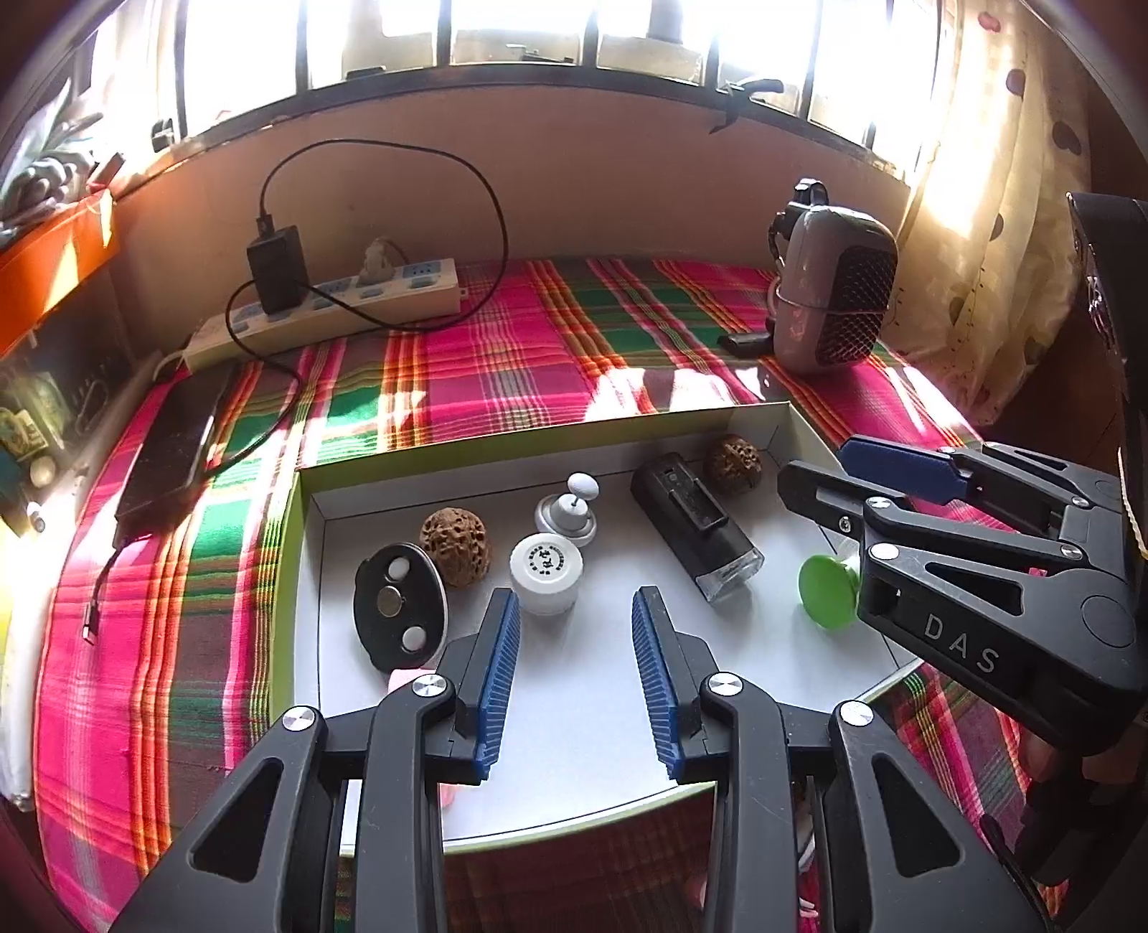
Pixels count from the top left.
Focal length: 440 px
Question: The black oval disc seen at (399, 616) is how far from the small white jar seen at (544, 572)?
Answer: Approx. 5.4 centimeters.

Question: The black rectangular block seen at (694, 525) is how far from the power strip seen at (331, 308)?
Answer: Approx. 30.8 centimeters.

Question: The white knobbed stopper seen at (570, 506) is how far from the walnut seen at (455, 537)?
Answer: Approx. 4.7 centimeters.

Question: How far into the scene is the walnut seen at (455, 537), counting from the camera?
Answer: Approx. 15.2 centimeters.

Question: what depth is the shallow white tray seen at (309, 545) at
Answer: Approx. 16.0 centimeters.

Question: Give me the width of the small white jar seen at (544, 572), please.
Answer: Approx. 2.6 centimeters.

